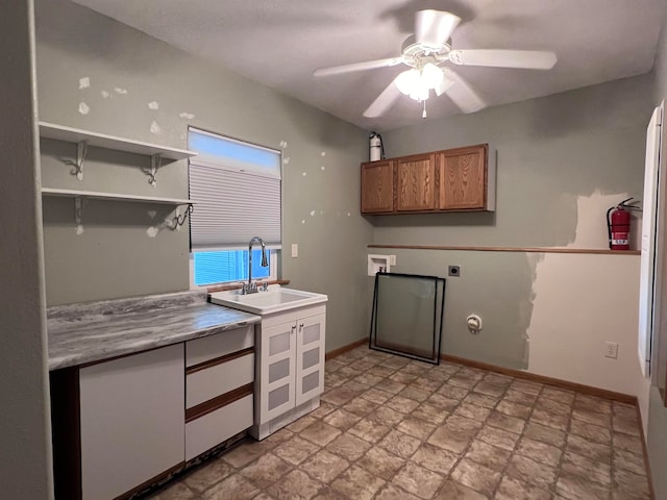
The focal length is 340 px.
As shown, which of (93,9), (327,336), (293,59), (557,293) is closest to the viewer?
(93,9)

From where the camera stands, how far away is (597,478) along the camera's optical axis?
1.87 metres

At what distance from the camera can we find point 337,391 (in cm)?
289

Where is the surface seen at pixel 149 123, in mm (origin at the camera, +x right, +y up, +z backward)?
(-1181, 813, -2193)

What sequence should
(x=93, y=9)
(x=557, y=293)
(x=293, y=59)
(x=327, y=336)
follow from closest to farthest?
1. (x=93, y=9)
2. (x=293, y=59)
3. (x=557, y=293)
4. (x=327, y=336)

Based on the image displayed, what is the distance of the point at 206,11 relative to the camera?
1.94m

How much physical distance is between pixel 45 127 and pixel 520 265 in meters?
3.53

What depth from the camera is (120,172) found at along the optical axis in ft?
6.82

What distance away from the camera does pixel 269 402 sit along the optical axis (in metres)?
2.20

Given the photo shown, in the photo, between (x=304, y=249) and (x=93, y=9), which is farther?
(x=304, y=249)

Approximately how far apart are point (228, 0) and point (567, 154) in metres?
2.85

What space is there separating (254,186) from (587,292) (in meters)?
2.90

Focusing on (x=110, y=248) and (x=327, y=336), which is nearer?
(x=110, y=248)

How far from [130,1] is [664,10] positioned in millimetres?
2901

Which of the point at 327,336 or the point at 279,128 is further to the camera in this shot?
the point at 327,336

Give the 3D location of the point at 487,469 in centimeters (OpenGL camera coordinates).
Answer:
(87, -125, -194)

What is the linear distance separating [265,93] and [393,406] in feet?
9.01

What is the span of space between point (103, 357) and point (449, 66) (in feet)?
9.08

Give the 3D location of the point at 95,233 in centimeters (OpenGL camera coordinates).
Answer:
(-138, 9, -198)

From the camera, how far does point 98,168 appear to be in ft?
6.53

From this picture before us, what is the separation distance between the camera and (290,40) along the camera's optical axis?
2.20 m

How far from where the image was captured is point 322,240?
3.53 metres

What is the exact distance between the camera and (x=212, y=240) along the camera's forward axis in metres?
2.58
